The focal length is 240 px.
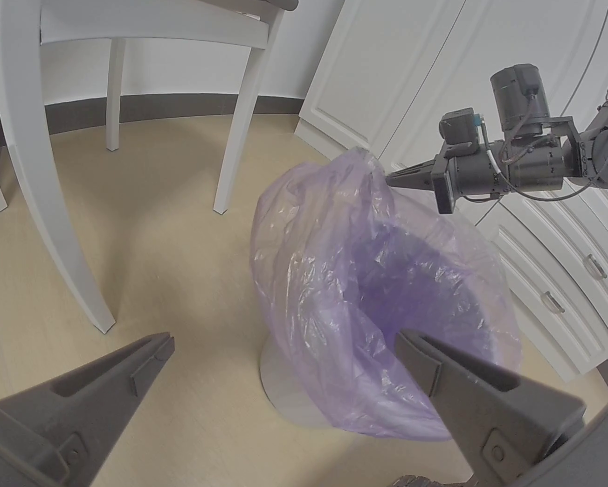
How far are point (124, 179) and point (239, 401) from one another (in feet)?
1.708

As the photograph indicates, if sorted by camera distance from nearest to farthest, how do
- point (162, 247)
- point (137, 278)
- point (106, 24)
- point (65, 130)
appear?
1. point (106, 24)
2. point (137, 278)
3. point (162, 247)
4. point (65, 130)

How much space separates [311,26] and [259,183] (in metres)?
0.839

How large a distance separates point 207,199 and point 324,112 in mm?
623

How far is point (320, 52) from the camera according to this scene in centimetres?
100.2

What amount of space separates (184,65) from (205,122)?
227 millimetres

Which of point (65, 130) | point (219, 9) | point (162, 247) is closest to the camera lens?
point (219, 9)

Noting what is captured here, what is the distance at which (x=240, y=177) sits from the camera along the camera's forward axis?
648 millimetres

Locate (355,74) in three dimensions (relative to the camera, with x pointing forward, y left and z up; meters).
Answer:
(0.740, -0.201, 0.598)

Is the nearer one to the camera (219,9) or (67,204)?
(219,9)

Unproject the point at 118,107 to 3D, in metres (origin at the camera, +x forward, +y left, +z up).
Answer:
(0.433, 0.455, 0.328)

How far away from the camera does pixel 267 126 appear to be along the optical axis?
0.971 m

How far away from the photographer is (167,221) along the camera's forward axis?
446mm

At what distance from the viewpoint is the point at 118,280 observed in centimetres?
32.7

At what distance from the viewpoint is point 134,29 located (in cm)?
10.3

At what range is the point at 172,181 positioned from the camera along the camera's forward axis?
525 millimetres

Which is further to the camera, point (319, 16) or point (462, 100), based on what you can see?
point (319, 16)

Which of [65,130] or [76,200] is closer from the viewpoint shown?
[76,200]

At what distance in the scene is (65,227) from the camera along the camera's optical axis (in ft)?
0.462

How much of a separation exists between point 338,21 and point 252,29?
735 mm

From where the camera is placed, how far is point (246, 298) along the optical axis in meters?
0.417

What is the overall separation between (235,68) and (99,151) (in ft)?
1.967

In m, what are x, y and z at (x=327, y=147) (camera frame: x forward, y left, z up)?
(0.950, -0.102, 0.391)
